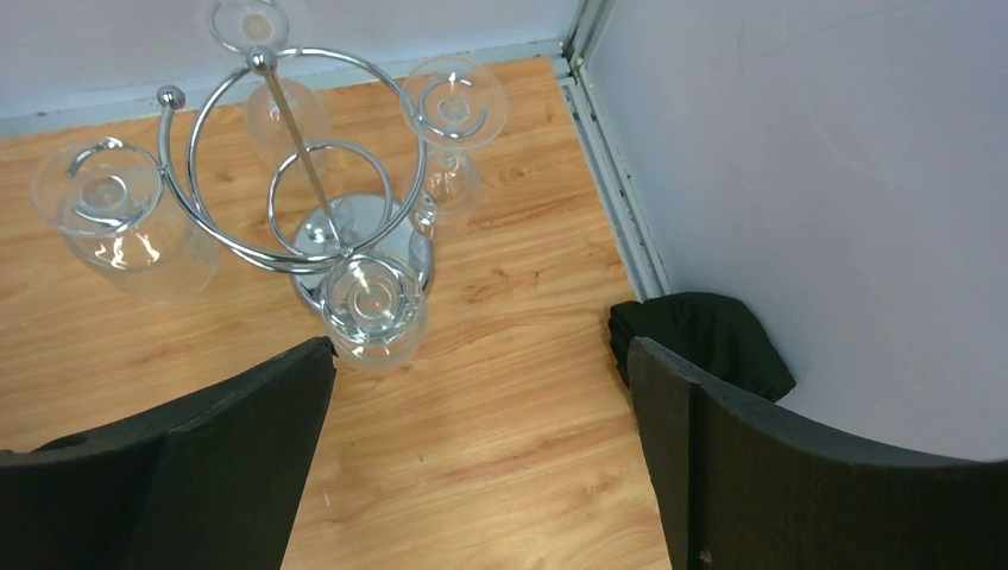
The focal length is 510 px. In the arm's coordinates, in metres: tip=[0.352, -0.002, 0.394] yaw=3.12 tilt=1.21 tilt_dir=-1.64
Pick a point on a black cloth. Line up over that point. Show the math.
Black cloth: pixel (705, 325)
Spot straight below the gripper: (444, 429)
Error right in the picture ≈ 0.249 m
Error up in the picture ≈ 0.097 m
Picture right, in the arm's axes = (cos(yaw), sin(yaw)) = (cos(3.12), sin(3.12)) = (-1.000, 0.022)
Picture up, in the arm's axes = (-sin(yaw), cos(yaw)) = (-0.022, -1.000)
Move = error right × picture right + error up × picture up = 0.249 × (-1.000, 0.022) + 0.097 × (-0.022, -1.000) = (-0.251, -0.092) m
New position = tip + move = (0.352, -0.002) + (-0.251, -0.092) = (0.101, -0.094) m
Distance to move = √((-0.251)² + (-0.092)²) = 0.267 m
Lined up to begin with (within 0.02 m)? 0.267 ≥ 0.02, so no
